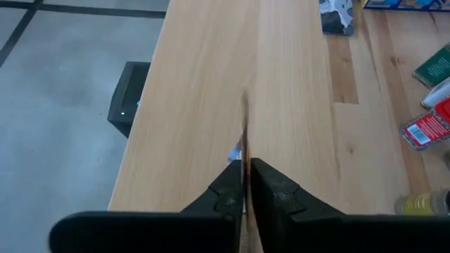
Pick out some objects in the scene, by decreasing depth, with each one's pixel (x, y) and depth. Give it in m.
- green box: [436, 69], 0.382 m
- red spice container: [432, 126], 0.323 m

